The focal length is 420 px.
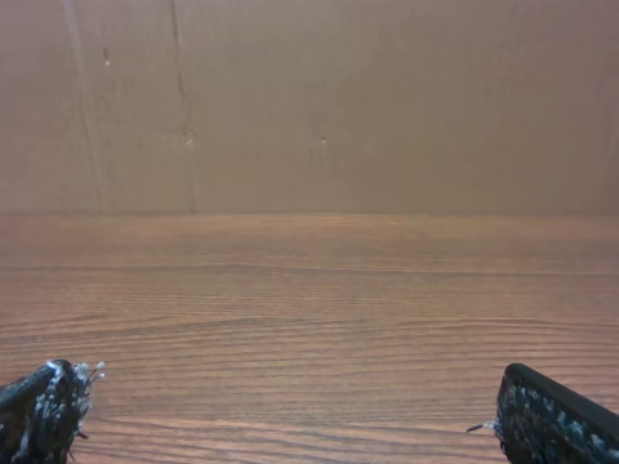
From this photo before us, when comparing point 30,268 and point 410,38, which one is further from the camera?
point 410,38

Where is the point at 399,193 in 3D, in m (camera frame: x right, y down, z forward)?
(0.133, -0.057, 0.629)

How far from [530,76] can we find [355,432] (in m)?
0.505

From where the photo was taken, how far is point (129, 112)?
22.81 inches

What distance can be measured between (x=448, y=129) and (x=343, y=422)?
1.421ft

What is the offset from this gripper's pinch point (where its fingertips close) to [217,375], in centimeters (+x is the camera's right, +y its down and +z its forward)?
(-7.3, 8.4, 24.7)

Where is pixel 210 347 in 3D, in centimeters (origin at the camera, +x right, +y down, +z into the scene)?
(-8.9, 10.3, 37.2)

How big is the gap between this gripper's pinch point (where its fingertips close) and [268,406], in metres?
0.242

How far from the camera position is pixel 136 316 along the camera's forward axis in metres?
0.410

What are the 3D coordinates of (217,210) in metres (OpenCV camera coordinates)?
(-0.143, -0.033, 0.642)

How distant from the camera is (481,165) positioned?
610 mm

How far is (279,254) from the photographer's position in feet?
1.720

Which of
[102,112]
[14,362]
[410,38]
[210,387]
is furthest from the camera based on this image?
[102,112]

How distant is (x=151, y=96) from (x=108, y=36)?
0.291 feet

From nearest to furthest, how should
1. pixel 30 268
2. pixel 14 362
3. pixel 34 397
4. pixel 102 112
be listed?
pixel 34 397, pixel 14 362, pixel 30 268, pixel 102 112

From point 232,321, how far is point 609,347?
1.116 feet

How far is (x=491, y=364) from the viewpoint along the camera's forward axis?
0.355 meters

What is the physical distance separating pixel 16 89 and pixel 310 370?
22.11 inches

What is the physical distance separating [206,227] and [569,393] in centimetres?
55.3

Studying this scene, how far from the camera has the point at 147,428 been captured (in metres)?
0.296

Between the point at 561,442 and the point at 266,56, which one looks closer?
the point at 561,442

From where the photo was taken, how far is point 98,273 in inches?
19.01

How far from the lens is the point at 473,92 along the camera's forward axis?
0.565 m

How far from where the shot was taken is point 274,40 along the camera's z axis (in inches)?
21.23

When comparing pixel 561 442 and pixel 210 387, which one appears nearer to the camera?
pixel 561 442

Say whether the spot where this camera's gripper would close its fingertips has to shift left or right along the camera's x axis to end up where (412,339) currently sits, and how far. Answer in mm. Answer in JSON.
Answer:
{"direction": "right", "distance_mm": 96}

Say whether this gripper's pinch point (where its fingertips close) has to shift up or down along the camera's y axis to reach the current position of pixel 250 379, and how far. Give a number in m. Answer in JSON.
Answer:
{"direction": "down", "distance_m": 0.085}
